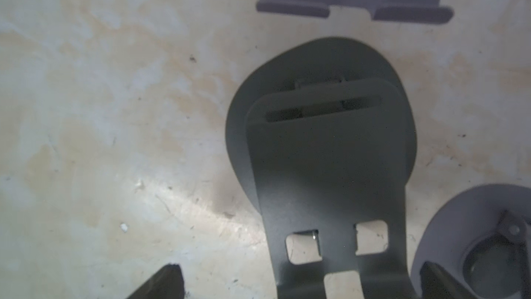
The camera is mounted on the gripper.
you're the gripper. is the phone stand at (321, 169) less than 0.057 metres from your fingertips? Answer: yes
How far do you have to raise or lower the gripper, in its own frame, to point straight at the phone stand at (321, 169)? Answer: up by 0.032 metres
